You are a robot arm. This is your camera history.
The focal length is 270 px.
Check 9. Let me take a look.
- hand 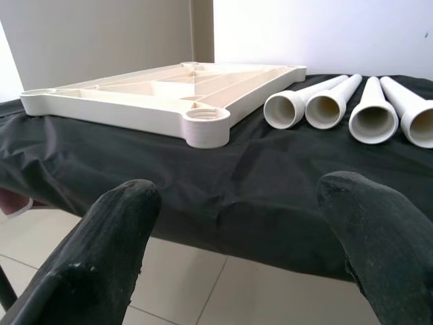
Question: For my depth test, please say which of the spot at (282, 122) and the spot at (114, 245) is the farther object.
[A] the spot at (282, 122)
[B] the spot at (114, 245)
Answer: A

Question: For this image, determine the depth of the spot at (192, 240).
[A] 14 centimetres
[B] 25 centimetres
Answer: B

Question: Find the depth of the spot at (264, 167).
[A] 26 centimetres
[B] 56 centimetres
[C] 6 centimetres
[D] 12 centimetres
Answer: A

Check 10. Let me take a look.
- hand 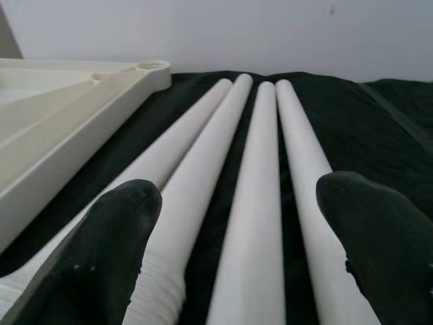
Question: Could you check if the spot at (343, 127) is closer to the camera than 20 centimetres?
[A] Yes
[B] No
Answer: B

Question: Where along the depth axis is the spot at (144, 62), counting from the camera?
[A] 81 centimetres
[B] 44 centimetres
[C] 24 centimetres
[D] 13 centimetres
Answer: B

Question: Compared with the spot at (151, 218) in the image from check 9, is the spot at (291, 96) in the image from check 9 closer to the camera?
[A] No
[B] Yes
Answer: A

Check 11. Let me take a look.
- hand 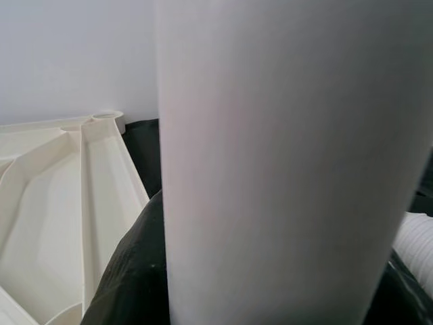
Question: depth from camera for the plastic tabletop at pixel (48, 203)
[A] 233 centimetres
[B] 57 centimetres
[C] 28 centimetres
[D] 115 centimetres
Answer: C

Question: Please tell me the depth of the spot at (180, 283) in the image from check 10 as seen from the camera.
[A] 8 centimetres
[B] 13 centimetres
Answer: B

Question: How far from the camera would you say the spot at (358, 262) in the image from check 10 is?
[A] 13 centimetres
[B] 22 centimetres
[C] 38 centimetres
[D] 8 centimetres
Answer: D

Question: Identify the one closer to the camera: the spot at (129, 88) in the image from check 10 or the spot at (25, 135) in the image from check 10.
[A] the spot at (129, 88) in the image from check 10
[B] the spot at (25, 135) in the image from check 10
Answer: B

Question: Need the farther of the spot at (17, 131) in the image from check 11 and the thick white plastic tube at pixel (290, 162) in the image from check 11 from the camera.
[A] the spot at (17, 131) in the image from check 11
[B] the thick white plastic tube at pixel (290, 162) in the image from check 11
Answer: A

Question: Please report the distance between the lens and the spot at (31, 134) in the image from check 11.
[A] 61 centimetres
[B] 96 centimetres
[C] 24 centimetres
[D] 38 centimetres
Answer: D

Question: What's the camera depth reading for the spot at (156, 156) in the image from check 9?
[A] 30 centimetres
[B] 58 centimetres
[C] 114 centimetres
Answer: A

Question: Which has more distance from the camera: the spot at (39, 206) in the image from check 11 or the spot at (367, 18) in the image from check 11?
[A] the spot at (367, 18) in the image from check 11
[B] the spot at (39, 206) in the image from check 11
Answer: B

